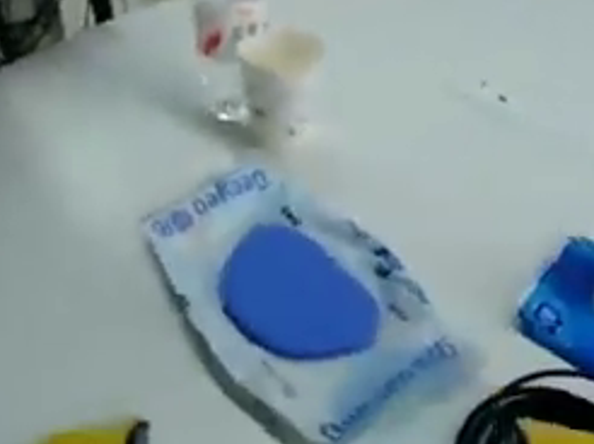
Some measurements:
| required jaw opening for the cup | 5 cm |
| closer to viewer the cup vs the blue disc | the blue disc |
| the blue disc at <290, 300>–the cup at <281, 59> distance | 19 cm |
